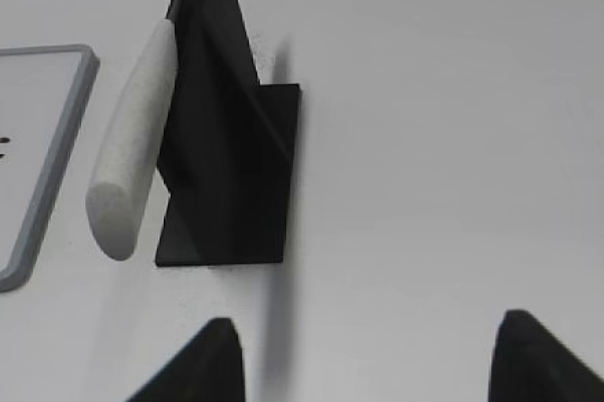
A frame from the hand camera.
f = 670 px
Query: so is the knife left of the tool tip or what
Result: Yes.
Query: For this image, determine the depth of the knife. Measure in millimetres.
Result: 258 millimetres.
